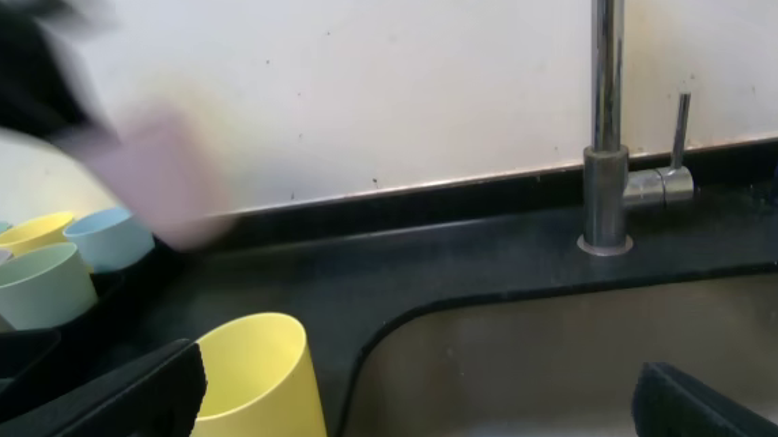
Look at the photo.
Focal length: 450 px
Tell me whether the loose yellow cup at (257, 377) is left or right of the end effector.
left
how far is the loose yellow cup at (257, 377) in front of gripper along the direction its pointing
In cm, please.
12.3 cm
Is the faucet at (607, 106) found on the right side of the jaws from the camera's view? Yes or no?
yes
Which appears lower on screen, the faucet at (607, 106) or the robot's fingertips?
the robot's fingertips
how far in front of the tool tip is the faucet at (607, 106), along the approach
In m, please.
0.285 m
